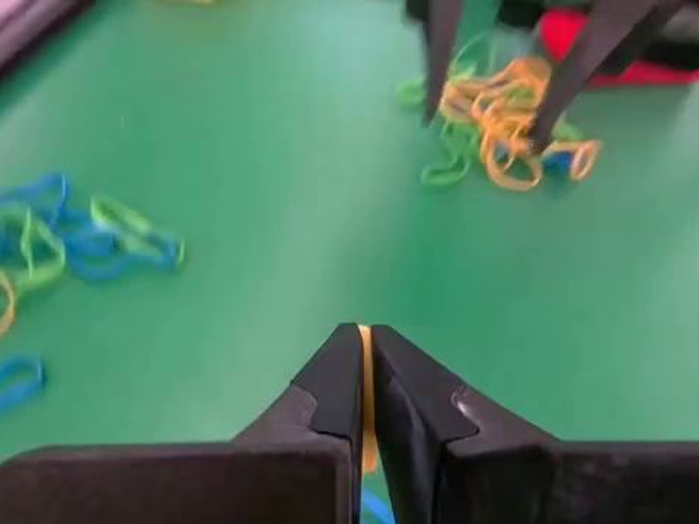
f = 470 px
Prompt: Can you tell how far the surface at (x=539, y=34) is from the camera?
Response: The z-distance from the camera to the surface at (x=539, y=34) is 478 mm.

Prompt: Does the surface at (x=28, y=162) lie farther from the camera than the surface at (x=672, y=134)?
Response: No.

Prompt: quick check: the surface at (x=589, y=57) or the surface at (x=546, y=383) closer to cam?
Response: Comparing the surface at (x=589, y=57) with the surface at (x=546, y=383), the nearer to the camera is the surface at (x=589, y=57).

Prompt: What's the depth of the surface at (x=203, y=216) in this frame?
Response: From where the picture was taken, the surface at (x=203, y=216) is about 316 mm away.

Prompt: What depth does the camera see the surface at (x=31, y=459) at?
Response: The distance between the lens and the surface at (x=31, y=459) is 33 mm.

Prompt: How much distance lies between the surface at (x=203, y=216) and the surface at (x=589, y=57), point to point?
Response: The segment joining the surface at (x=203, y=216) and the surface at (x=589, y=57) has a length of 236 mm.

Prompt: dist the surface at (x=31, y=459) to the surface at (x=546, y=383)?
Response: A string stretched from the surface at (x=31, y=459) to the surface at (x=546, y=383) would measure 280 mm.

Prompt: Let me check the distance from the surface at (x=672, y=134) to the surface at (x=28, y=162).
Response: Going straight from the surface at (x=672, y=134) to the surface at (x=28, y=162) covers 512 mm.

